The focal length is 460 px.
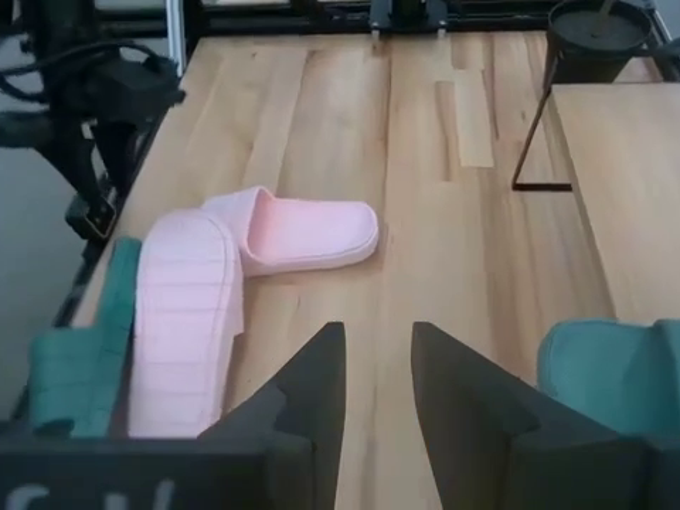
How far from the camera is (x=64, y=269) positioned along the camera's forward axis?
53.1 centimetres

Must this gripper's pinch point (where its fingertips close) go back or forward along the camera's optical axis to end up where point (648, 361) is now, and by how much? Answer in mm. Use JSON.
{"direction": "forward", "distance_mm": 137}

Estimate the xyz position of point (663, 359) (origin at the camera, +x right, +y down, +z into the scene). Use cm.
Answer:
(17.1, 5.5, 24.0)

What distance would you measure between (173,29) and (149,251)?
46.6 centimetres

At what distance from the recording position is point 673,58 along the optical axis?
0.634m

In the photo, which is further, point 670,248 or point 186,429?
point 186,429

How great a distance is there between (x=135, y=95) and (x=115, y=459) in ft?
1.275

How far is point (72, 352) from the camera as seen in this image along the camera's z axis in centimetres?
37.2

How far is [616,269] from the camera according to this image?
0.319 m

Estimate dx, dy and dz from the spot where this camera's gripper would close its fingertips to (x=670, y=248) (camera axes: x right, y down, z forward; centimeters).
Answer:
(22.6, -2.3, 21.6)

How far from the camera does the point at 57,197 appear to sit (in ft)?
6.026

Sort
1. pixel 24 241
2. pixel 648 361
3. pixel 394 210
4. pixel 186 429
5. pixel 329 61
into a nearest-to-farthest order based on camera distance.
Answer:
pixel 648 361 → pixel 186 429 → pixel 394 210 → pixel 329 61 → pixel 24 241

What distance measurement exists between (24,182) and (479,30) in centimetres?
193.0

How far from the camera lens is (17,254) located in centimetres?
168.5

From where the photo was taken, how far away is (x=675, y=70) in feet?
2.058

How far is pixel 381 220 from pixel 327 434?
1.579 ft

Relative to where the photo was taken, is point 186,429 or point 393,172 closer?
point 186,429

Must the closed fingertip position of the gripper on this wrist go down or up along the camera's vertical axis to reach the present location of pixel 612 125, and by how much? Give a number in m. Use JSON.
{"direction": "up", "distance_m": 0.132}

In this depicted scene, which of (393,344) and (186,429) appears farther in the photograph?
(393,344)

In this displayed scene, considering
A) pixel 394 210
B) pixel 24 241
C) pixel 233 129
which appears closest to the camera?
pixel 394 210

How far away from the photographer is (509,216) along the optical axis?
1.745ft

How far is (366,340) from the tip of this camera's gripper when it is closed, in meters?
0.354

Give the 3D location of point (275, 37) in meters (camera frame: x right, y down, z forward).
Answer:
(-0.110, -0.371, 0.783)

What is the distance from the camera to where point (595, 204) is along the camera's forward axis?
0.353m

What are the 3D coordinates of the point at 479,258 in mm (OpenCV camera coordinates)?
(152, 4, 501)

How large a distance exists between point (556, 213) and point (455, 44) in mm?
359

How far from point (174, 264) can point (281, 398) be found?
399 mm
